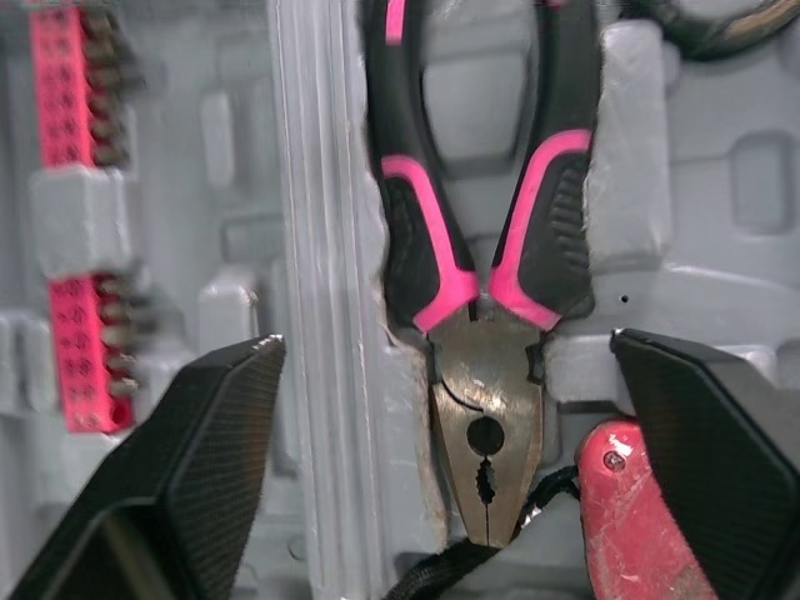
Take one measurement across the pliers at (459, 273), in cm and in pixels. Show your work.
Actual size ≈ 5.0 cm
Endpoints: (384, 273), (589, 273)
Size in pixels = 589 - 384 = 205 px
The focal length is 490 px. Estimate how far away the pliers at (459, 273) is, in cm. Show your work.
Distance = focal length × actual size / size in pixels = 490 × 5.0 / 205 = 12.0 cm
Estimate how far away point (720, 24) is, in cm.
11.3
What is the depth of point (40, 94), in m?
0.142
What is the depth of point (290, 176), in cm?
12.8
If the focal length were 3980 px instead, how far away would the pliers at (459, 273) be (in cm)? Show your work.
Distance = focal length × actual size / size in pixels = 3980 × 5.0 / 205 = 97.1 cm
